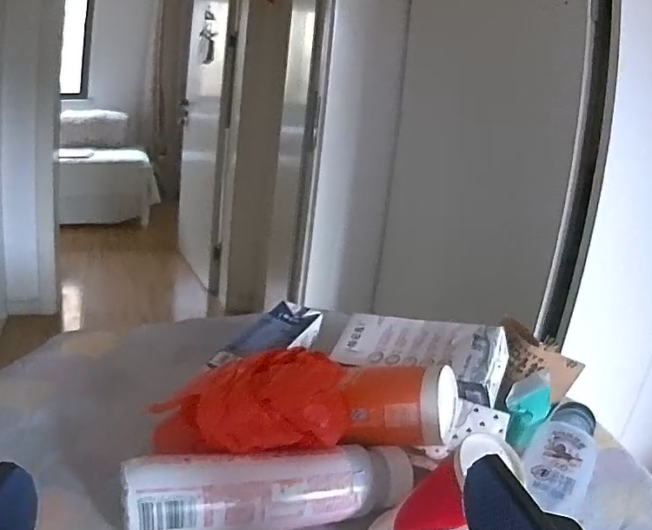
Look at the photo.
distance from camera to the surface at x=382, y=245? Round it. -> Around 1.2 meters.
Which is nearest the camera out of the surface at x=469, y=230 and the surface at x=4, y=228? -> It's the surface at x=469, y=230.
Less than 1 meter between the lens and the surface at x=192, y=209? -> No
